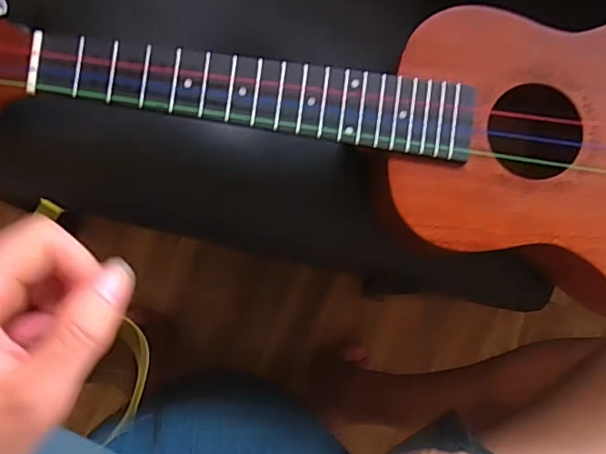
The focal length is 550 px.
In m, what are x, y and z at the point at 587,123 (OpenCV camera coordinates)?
(0.176, -0.063, 0.350)

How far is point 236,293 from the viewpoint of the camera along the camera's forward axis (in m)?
0.930

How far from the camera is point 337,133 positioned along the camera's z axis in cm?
33.3

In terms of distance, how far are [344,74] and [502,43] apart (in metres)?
0.102

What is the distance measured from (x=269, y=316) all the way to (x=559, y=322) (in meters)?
0.519

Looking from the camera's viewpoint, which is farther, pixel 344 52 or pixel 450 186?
pixel 344 52

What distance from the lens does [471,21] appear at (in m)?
0.351

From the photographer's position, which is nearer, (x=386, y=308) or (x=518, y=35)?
(x=518, y=35)

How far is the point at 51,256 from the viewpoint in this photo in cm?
22.1

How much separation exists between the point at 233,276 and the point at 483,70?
0.653m

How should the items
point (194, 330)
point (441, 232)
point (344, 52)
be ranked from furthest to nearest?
point (194, 330)
point (344, 52)
point (441, 232)

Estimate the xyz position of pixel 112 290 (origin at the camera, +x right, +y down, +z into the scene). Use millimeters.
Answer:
(-77, 26, 219)

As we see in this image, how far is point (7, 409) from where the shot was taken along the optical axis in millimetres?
190

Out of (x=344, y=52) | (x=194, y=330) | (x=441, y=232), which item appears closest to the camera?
(x=441, y=232)

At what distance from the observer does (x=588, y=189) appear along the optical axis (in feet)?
1.130

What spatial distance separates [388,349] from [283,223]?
22.91 inches

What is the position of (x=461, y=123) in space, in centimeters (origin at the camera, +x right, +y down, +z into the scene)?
(9.5, -6.1, 33.8)

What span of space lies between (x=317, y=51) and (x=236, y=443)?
33.9 centimetres

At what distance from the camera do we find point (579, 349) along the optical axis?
1.704 feet

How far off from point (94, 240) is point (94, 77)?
0.560 metres

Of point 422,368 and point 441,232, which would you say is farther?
point 422,368

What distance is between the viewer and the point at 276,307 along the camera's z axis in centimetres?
92.8

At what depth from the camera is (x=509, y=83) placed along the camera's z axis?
351mm
